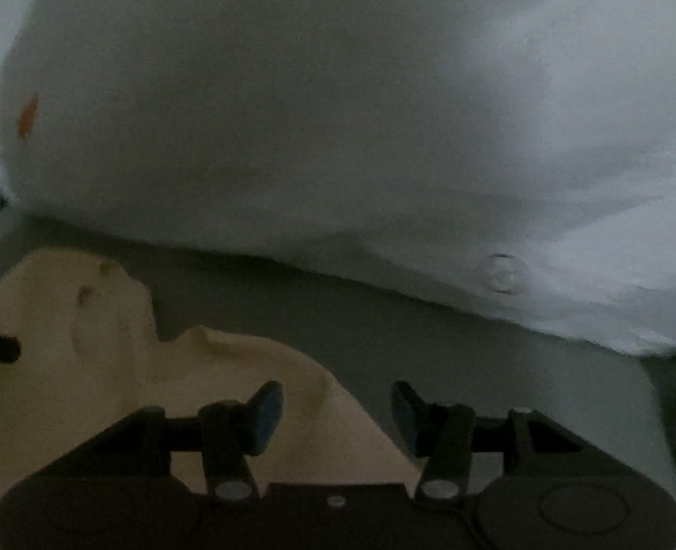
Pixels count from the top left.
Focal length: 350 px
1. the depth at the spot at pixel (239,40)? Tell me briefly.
Roughly 17.3 centimeters.
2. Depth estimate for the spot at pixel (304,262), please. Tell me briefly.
29.7 centimeters from the camera.
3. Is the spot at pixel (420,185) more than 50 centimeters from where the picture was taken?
no
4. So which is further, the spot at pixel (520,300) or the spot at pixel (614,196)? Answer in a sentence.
The spot at pixel (520,300) is deeper.
